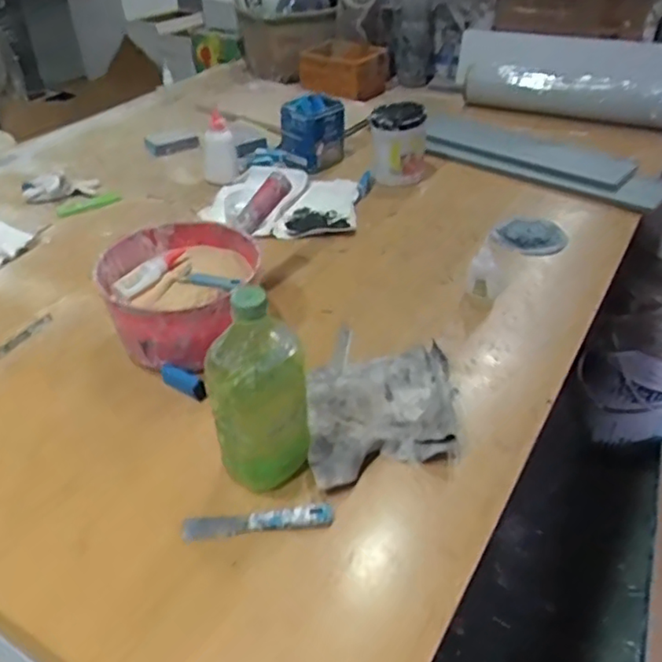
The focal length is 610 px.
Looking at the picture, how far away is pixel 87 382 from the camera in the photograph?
29.06 inches

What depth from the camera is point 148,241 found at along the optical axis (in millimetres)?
813

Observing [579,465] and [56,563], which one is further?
[579,465]

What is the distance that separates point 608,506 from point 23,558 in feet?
4.57

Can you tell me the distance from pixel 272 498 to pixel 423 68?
1.27m

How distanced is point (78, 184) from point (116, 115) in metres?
0.38

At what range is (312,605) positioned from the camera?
0.53 metres

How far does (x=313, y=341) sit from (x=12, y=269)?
48.1cm

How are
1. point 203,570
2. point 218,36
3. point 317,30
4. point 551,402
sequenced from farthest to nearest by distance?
point 218,36
point 317,30
point 551,402
point 203,570

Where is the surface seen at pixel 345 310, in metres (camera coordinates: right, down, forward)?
(0.021, -0.030, 0.894)

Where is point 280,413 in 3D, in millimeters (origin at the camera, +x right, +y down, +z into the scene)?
(-46, 76, 560)

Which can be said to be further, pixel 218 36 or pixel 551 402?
pixel 218 36

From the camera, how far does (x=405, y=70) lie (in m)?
1.57

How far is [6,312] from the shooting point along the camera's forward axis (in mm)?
820

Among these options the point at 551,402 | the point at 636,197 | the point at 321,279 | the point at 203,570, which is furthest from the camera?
the point at 636,197

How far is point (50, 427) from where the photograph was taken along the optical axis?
682mm

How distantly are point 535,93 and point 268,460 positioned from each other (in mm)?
1179

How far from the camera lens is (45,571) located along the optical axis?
0.55 meters

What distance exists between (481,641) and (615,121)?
4.036 feet

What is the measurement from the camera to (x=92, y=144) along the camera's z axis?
1.31 metres

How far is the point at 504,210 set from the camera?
1168 millimetres

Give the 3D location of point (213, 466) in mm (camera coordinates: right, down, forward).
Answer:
(-124, 143, 643)

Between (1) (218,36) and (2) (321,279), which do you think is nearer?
(2) (321,279)
